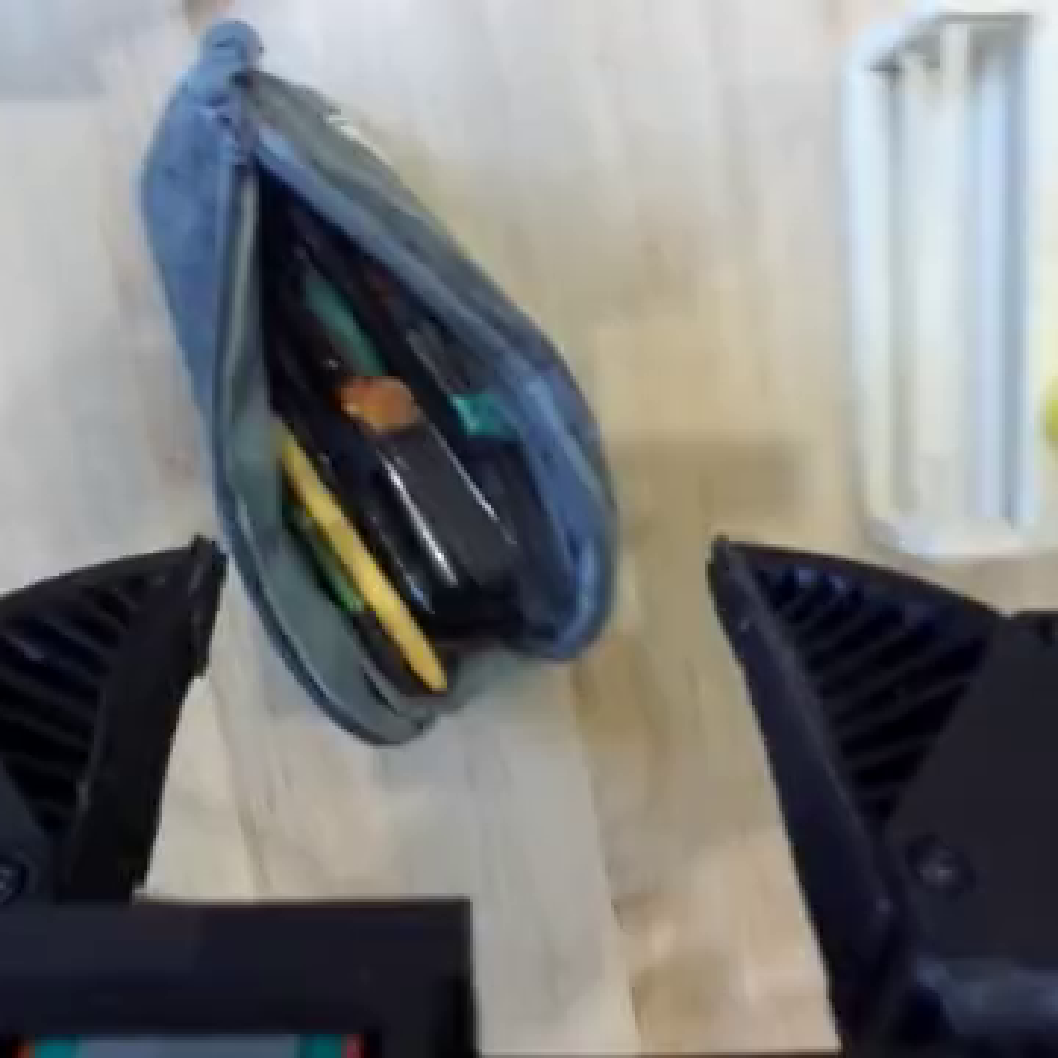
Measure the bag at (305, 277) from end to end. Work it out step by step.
Real size ~ 23.1 cm
Edge pixels: (196, 60), (503, 672)
Size in pixels = sqrt((503 - 196)**2 + (672 - 60)**2) = 685 px
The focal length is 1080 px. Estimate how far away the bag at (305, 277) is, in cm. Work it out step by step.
Depth = focal length * real size / size in pixels = 1080 * 23.1 / 685 = 36.4 cm
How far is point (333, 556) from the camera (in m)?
0.374
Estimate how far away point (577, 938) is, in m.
0.431
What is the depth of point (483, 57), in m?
0.395
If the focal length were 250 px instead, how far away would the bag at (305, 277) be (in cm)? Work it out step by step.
Depth = focal length * real size / size in pixels = 250 * 23.1 / 685 = 8.4 cm
